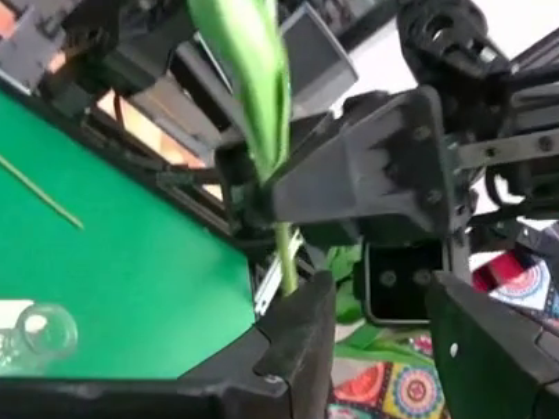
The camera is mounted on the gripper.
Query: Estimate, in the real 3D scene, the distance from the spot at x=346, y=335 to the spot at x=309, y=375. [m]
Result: 0.336 m.
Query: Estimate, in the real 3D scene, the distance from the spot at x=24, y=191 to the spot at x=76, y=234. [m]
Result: 0.063 m.
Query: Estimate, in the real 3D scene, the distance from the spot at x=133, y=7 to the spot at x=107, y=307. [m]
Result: 0.328 m.
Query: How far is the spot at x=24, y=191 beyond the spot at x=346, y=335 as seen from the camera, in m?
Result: 0.092 m.
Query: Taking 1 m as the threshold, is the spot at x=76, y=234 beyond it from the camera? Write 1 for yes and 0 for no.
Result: 0
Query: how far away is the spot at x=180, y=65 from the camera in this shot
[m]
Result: 0.914 m.
